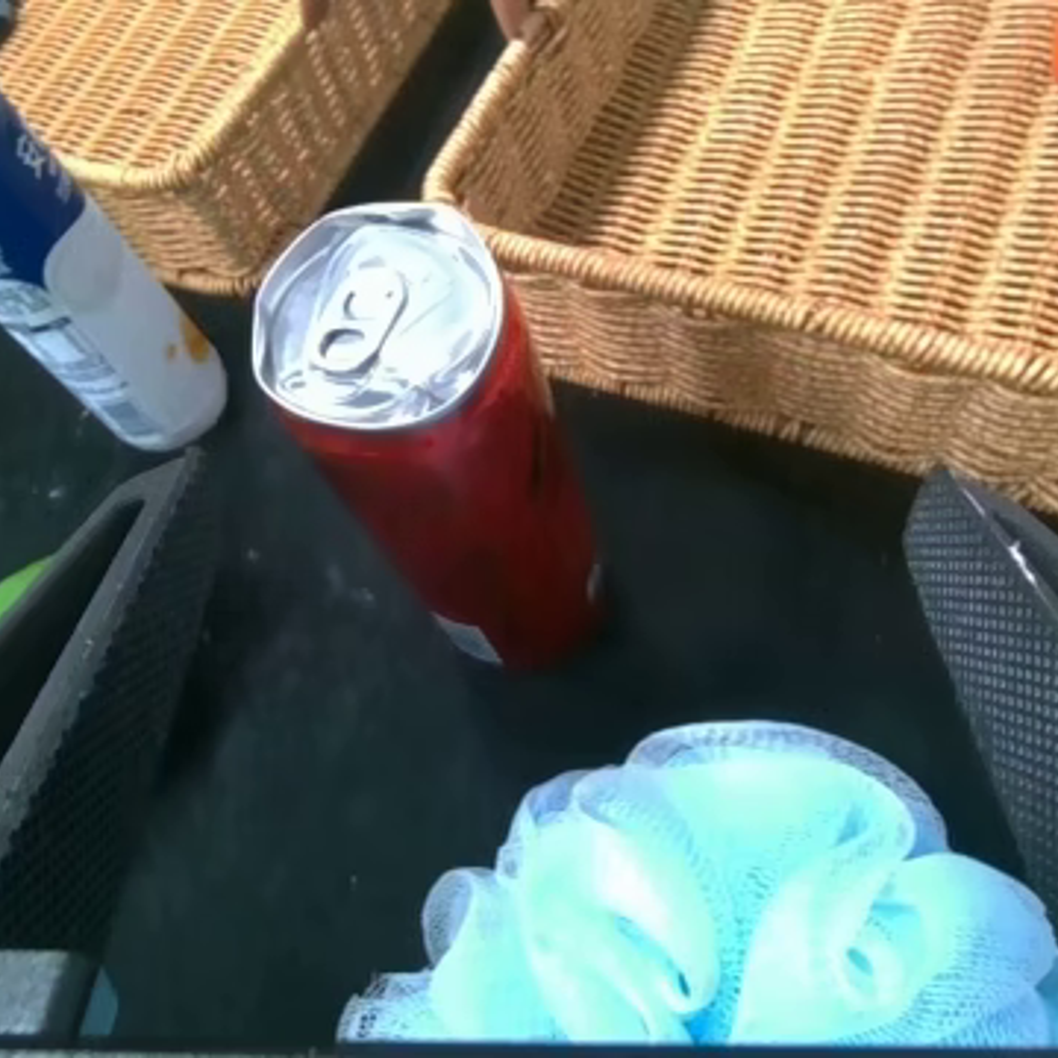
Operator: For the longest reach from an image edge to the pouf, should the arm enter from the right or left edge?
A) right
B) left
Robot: B) left
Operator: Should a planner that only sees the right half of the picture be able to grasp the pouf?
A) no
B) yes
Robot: B) yes
